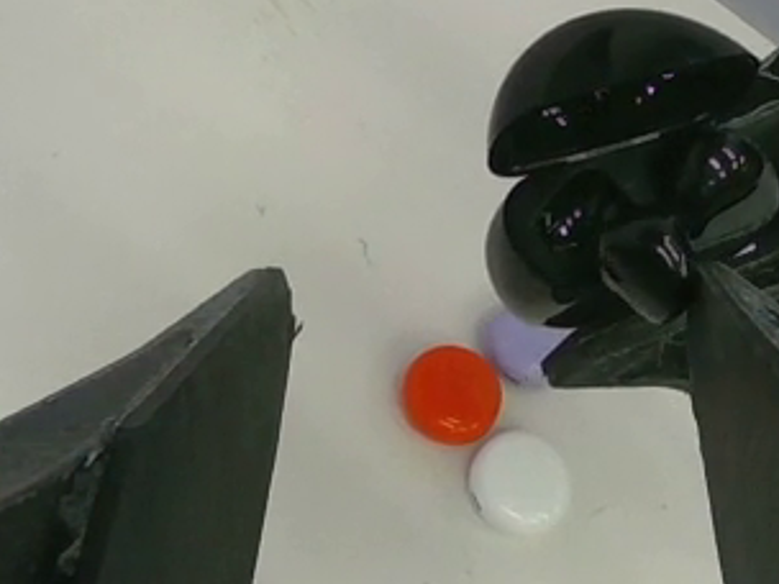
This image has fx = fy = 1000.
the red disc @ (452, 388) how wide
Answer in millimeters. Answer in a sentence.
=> Measured across, the red disc @ (452, 388) comes to 47 millimeters.
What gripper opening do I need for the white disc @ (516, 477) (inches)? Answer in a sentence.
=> For the white disc @ (516, 477), the width is 1.9 inches.
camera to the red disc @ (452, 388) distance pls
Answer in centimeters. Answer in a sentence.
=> The distance between the lens and the red disc @ (452, 388) is 48.2 centimeters.
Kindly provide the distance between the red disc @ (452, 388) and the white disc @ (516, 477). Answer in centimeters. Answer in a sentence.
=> Between the red disc @ (452, 388) and the white disc @ (516, 477), the distance is 5.2 centimeters.
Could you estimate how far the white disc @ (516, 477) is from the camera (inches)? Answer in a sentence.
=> Along the camera's viewing axis, the white disc @ (516, 477) is 18.5 inches out.
